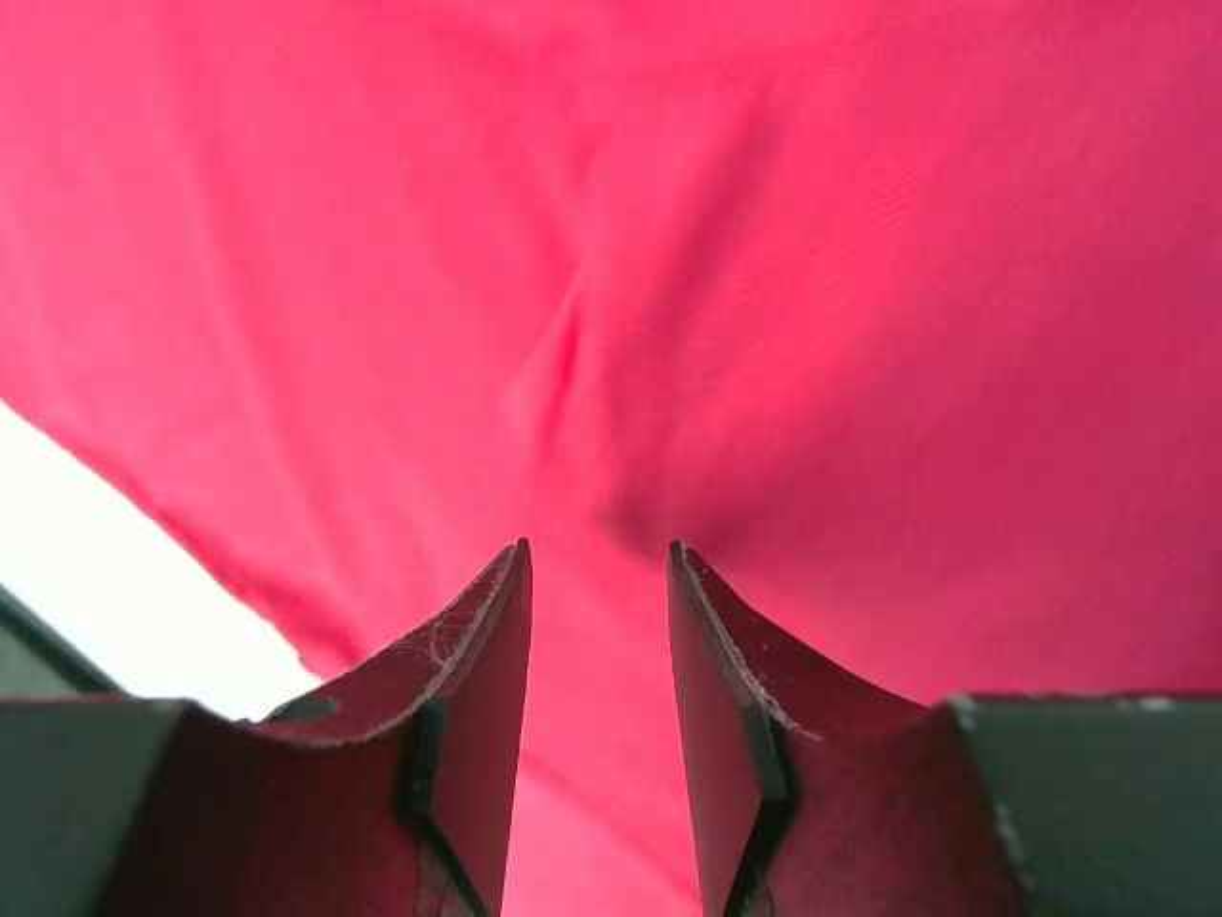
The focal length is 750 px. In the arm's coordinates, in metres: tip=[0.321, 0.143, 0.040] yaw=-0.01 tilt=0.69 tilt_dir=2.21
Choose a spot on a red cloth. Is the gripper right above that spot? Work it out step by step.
Red cloth: at (829, 295)
Where the gripper would land: (650, 516)
Error right in the picture ≈ 0.035 m
Error up in the picture ≈ 0.051 m
Picture right, in the arm's axes = (cos(yaw), sin(yaw)) = (cos(-0.01), sin(-0.01)) = (1.000, -0.010)
Picture up, in the arm's axes = (-sin(yaw), cos(yaw)) = (0.010, 1.000)
Move = error right · picture right + error up · picture up = 0.035 · (1.000, -0.010) + 0.051 · (0.010, 1.000) = (0.036, 0.051) m
Target = tip + move = (0.321, 0.143) + (0.036, 0.051) = (0.357, 0.194) m
Distance to move = √(0.036² + 0.051²) = 0.062 m
Lined up (within 0.02 m)? 0.062 ≥ 0.02, so no
